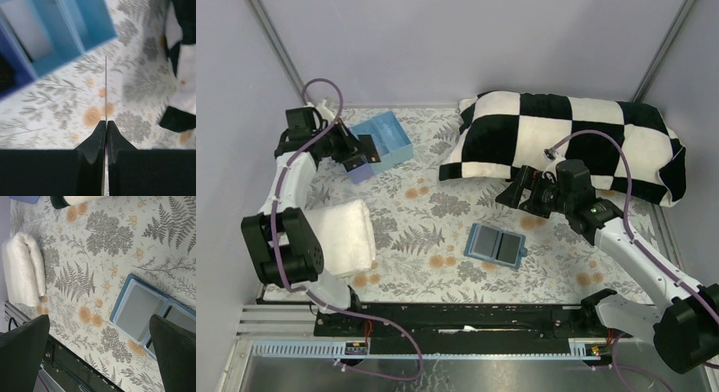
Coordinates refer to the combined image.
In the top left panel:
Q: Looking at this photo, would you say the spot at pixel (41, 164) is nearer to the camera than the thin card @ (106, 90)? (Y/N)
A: Y
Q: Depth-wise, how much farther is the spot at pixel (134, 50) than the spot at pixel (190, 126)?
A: About 0.078 metres
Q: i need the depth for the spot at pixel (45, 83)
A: About 0.296 metres
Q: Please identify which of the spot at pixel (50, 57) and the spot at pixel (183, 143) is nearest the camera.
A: The spot at pixel (50, 57)
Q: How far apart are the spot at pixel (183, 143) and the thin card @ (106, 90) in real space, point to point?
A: About 0.365 metres
